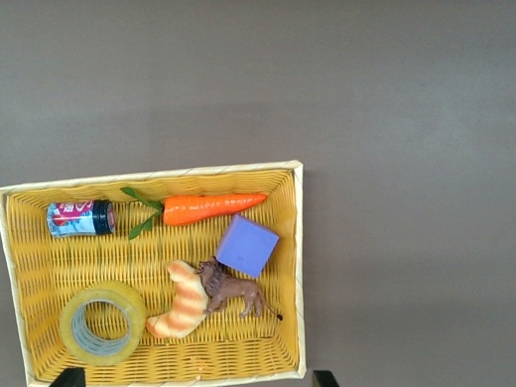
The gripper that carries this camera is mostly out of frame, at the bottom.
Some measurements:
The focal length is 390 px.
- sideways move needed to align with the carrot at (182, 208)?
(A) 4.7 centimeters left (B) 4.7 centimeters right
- (A) 4.7 centimeters left
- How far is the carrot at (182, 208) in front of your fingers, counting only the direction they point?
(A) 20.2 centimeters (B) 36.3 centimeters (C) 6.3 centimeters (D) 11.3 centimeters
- (B) 36.3 centimeters
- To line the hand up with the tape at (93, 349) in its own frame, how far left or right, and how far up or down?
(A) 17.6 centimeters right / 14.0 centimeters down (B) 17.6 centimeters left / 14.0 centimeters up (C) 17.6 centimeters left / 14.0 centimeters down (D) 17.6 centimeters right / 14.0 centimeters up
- (C) 17.6 centimeters left / 14.0 centimeters down
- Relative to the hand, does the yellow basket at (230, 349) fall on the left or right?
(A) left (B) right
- (B) right
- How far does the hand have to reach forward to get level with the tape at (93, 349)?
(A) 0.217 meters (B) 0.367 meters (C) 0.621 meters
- (B) 0.367 meters
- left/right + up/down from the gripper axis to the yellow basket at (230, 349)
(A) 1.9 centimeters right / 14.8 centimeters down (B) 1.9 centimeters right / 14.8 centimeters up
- (A) 1.9 centimeters right / 14.8 centimeters down
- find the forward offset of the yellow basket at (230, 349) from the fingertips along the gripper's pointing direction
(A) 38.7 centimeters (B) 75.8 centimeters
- (A) 38.7 centimeters
